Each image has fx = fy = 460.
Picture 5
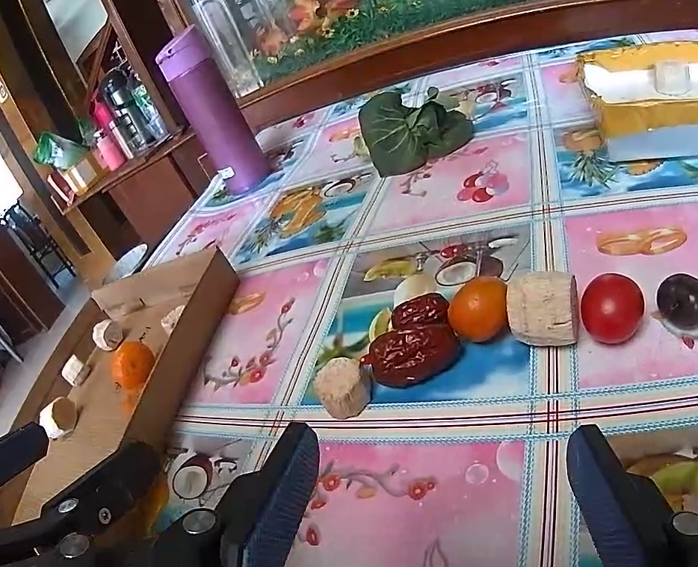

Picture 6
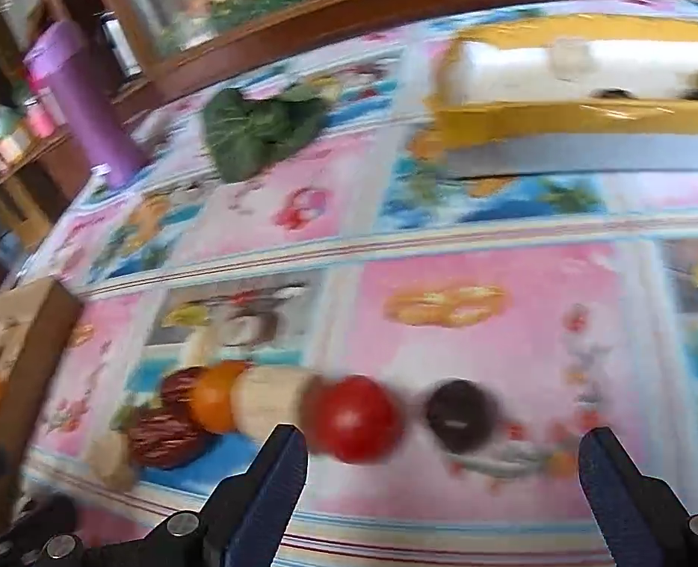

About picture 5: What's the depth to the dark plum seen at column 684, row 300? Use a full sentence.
The distance from the camera to the dark plum seen at column 684, row 300 is 16.1 cm.
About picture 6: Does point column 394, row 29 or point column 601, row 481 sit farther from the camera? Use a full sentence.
Seen from the camera, of point column 394, row 29 and point column 601, row 481 the further one is point column 394, row 29.
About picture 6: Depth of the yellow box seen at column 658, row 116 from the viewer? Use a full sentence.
The yellow box seen at column 658, row 116 sits 17.8 cm from the camera.
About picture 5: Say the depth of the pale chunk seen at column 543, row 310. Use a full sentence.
The camera's distance to the pale chunk seen at column 543, row 310 comes out to 18.5 cm.
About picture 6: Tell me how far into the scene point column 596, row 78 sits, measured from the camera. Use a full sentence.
The depth at point column 596, row 78 is 29.3 cm.
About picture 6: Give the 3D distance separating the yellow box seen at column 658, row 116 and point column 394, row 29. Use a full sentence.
The distance of the yellow box seen at column 658, row 116 from point column 394, row 29 is about 36.5 cm.
